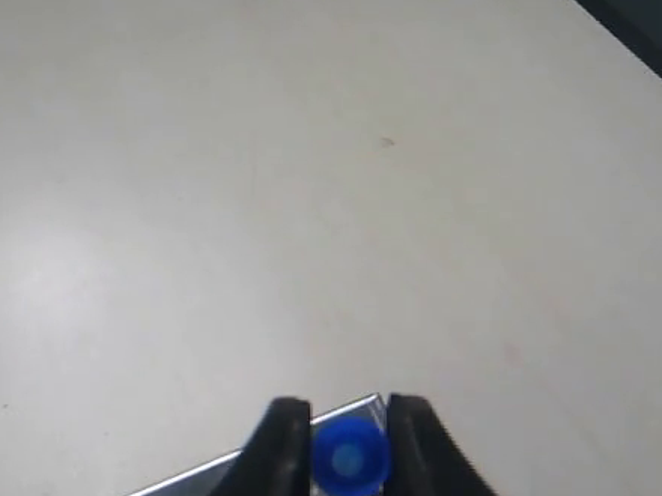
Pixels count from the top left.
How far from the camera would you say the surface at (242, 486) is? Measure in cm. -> 8.7 cm
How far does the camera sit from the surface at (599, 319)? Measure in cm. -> 34.9 cm
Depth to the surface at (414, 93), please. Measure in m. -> 0.449 m
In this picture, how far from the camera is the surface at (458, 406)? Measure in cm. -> 31.2 cm
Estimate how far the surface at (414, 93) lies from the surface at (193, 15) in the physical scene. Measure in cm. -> 15.2 cm
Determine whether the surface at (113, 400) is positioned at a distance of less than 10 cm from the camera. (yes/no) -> no
